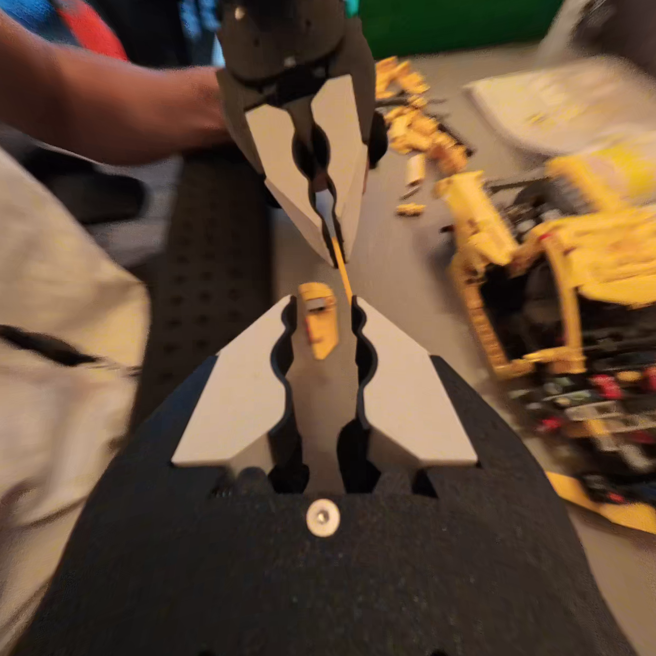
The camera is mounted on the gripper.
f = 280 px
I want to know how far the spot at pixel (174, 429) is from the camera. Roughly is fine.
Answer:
Along the camera's viewing axis, the spot at pixel (174, 429) is 7 cm out.
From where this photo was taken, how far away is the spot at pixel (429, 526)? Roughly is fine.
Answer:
From the lens, the spot at pixel (429, 526) is about 5 cm away.
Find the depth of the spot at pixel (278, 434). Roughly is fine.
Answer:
Relative to the camera, the spot at pixel (278, 434) sits at a depth of 7 cm.
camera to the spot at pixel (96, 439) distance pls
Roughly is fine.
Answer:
Measured from the camera, the spot at pixel (96, 439) is 20 cm away.
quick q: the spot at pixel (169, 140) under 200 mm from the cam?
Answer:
no
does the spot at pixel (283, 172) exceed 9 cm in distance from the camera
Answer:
yes
